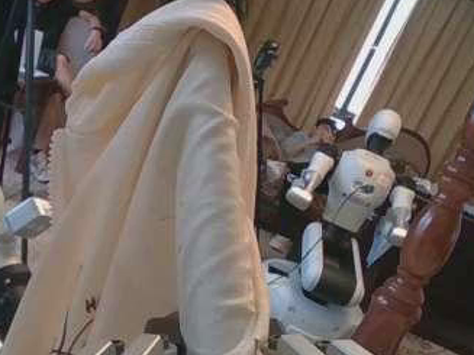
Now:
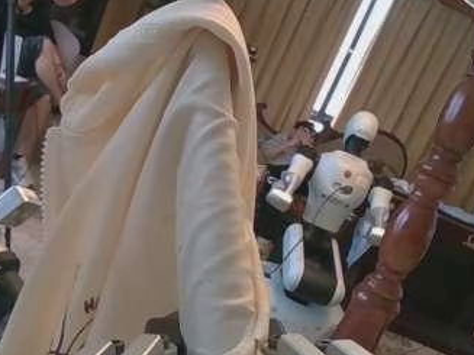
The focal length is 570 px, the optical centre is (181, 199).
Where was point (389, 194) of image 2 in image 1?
[411, 194]
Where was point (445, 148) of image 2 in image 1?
[471, 150]
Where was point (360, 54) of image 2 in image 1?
[384, 51]
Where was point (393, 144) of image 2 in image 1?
[416, 142]
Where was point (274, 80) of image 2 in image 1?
[296, 76]
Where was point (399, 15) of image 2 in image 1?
[425, 11]
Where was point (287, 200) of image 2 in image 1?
[307, 198]
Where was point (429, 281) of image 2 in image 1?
[451, 283]
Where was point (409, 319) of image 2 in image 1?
[431, 322]
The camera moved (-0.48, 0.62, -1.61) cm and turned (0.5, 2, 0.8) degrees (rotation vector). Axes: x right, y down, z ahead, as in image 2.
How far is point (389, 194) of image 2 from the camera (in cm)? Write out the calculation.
In image 1: (411, 194)
Lens distortion: small
Without the rotation = (411, 194) rotated by (-0.5, -2, -0.8) degrees = (388, 196)
Parallax in y = 196 − 194 = 2 px, too small to triangulate
Depth ≈ 280.4 cm
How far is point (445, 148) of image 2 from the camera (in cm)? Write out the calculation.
In image 1: (471, 150)
Lens distortion: small
Without the rotation = (471, 150) rotated by (-0.5, -2, -0.8) degrees = (446, 152)
Parallax in y = 152 − 148 = 4 px, too small to triangulate
Depth ≈ 98.7 cm
